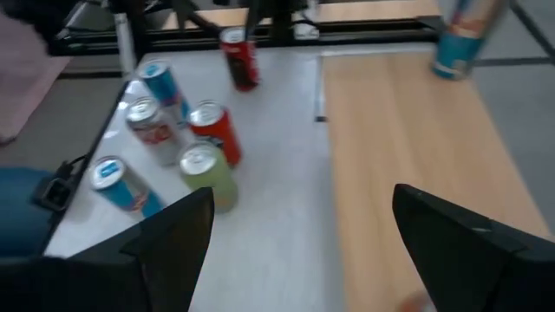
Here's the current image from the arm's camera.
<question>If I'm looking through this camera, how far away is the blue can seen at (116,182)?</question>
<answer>36.0 centimeters</answer>
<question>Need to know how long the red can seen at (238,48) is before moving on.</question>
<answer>12.6 centimeters</answer>
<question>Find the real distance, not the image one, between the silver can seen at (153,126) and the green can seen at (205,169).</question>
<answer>13.9 centimeters</answer>
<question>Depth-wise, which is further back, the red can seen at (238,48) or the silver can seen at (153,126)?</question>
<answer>the red can</answer>
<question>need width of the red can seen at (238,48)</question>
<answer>5.5 centimeters</answer>
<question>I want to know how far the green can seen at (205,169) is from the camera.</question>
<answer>37.0 centimeters</answer>
